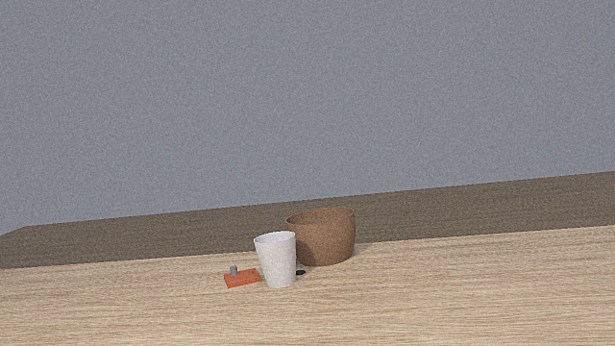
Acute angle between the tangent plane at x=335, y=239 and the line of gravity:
7°
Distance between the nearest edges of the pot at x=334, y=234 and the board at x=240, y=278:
9 centimeters
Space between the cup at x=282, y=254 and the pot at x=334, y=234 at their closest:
4 centimeters
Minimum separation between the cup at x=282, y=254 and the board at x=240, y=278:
2 centimeters
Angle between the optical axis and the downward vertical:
82°
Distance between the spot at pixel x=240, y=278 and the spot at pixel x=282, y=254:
13 centimeters
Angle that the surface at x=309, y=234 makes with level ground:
87°
